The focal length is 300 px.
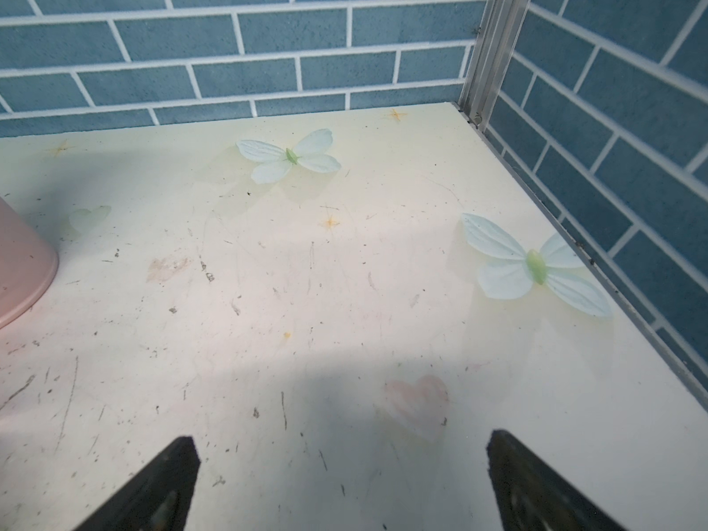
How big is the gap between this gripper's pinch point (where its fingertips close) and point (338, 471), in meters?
0.066

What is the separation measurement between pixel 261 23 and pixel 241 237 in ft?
0.764

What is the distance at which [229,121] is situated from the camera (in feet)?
1.206

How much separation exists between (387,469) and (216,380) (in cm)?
10.4

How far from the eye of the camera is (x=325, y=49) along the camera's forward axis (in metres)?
0.346

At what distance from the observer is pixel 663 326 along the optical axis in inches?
9.65

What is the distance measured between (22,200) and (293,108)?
293 mm

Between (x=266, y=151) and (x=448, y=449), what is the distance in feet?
1.012

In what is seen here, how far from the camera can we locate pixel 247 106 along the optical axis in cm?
37.3

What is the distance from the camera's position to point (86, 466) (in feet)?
0.448

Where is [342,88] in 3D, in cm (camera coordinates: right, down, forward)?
(-1.6, -20.5, 37.7)

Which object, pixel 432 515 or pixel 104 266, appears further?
pixel 104 266

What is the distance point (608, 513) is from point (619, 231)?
8.57 inches

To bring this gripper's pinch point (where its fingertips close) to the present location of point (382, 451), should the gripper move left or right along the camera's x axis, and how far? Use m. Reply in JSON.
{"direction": "right", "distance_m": 0.020}

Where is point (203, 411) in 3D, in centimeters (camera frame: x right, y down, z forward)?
(-8.3, 7.5, 15.6)

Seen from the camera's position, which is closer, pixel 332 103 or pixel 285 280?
pixel 285 280

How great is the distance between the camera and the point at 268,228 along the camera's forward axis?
0.818 ft

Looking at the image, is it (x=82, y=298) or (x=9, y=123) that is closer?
(x=82, y=298)

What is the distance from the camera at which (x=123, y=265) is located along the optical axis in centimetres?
21.6

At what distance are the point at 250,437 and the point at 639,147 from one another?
344mm

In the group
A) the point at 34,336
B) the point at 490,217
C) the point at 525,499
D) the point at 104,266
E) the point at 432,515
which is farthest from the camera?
the point at 490,217

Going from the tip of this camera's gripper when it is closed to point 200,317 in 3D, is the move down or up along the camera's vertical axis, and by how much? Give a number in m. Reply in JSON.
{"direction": "up", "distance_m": 0.021}

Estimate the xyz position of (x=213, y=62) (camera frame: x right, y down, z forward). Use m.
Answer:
(-0.161, -0.215, 0.335)

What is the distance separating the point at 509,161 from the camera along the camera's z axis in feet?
1.309

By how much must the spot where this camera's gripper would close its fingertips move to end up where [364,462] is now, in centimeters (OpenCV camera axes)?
(1.1, 3.9, 5.4)

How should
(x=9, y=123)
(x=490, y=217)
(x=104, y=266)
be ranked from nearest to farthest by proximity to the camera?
(x=104, y=266) < (x=490, y=217) < (x=9, y=123)

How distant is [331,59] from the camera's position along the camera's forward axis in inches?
13.94
